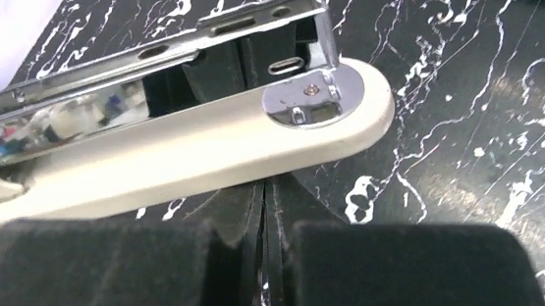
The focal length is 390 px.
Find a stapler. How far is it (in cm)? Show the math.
Pixel: (247, 97)
Edge pixels: (141, 46), (179, 196)
Apparent size = √((179 - 141)² + (196 - 46)²) = 155 px
Physical size ≈ 4.3 cm
Depth = focal length × physical size / apparent size = 390 × 4.3 / 155 = 10.8 cm
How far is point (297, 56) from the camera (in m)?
0.10
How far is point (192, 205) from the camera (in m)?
0.37
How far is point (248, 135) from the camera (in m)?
0.10
